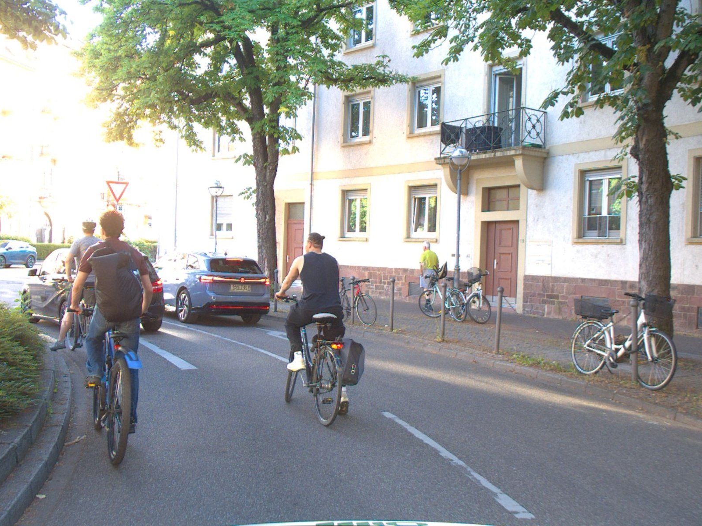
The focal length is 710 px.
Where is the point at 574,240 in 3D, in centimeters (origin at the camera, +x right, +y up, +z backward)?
(529, 51, -1687)

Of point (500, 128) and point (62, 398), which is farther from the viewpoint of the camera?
point (500, 128)

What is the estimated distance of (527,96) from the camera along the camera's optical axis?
18252mm

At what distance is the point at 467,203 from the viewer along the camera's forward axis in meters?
19.9

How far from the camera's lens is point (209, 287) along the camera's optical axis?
14825 mm

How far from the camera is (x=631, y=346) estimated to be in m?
9.03

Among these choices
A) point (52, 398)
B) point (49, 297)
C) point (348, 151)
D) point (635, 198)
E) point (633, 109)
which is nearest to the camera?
point (52, 398)

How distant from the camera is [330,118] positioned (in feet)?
80.2

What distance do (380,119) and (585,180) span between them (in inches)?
311

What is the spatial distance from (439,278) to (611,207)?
4.21 meters

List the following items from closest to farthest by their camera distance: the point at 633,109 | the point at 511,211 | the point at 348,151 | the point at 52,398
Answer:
the point at 52,398 → the point at 633,109 → the point at 511,211 → the point at 348,151

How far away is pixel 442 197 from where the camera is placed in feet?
67.9

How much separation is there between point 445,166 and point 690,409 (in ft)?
41.6

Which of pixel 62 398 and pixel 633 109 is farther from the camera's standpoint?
pixel 633 109

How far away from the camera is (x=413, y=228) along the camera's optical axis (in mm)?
21892

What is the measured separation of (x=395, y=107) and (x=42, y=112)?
164ft

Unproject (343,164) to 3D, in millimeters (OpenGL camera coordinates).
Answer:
(-247, 3173, -23941)

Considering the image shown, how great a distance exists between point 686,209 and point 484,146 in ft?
18.1

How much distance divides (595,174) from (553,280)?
8.53 feet

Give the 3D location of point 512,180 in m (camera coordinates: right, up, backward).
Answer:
(4.23, 2.06, -18.64)

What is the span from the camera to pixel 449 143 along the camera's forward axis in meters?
19.3

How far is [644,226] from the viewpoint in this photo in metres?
10.9

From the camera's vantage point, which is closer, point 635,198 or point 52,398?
point 52,398
